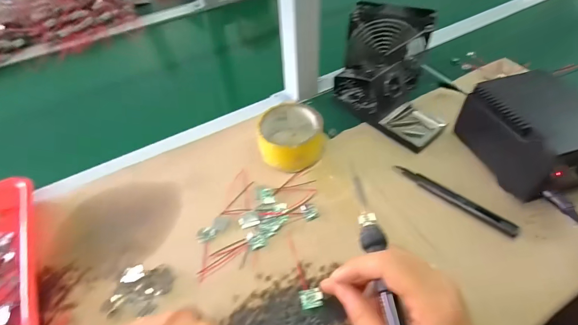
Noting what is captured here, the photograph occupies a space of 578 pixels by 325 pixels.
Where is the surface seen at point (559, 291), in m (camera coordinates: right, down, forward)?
(0.269, 0.128, 0.322)

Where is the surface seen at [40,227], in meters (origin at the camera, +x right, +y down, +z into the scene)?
(-0.283, 0.074, 0.369)

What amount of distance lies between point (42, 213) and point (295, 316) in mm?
314

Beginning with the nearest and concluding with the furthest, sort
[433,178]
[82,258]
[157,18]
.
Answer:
[82,258]
[433,178]
[157,18]

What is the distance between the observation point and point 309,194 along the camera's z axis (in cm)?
40.5

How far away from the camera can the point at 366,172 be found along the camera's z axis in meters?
0.42

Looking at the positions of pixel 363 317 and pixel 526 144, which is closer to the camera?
pixel 363 317

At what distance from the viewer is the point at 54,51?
703mm

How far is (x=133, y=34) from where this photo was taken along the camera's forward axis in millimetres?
774

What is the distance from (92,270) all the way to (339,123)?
39.4 cm

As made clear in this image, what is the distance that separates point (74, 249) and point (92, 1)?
633 mm

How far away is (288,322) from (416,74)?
0.41 m

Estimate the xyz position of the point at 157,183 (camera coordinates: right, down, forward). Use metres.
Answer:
(-0.174, 0.028, 0.430)

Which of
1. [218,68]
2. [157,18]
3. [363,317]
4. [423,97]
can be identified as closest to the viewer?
[363,317]

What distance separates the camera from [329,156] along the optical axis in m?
0.45

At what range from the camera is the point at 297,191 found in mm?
409

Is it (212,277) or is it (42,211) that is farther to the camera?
(42,211)

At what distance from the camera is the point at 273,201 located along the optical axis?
39.8 cm

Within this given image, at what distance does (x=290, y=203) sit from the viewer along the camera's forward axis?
1.300 feet

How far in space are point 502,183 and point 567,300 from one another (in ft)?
0.45

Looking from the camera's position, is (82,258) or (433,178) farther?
(433,178)

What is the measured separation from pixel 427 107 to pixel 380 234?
1.010 ft

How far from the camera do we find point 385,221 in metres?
0.38
